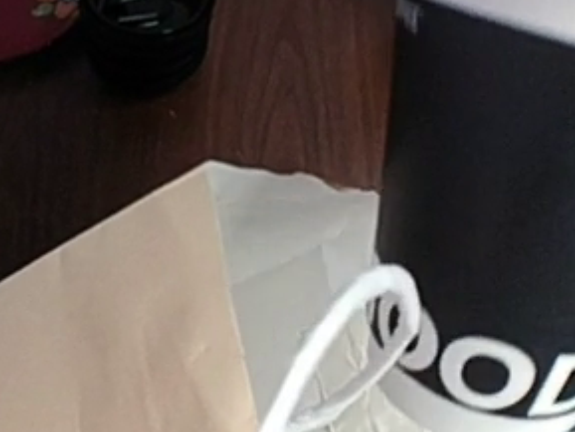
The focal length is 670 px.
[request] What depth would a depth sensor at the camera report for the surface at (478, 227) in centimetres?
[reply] 11.7
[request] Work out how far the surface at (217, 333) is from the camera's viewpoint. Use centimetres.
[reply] 15.5
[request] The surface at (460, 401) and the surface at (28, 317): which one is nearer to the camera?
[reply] surface at (460, 401)
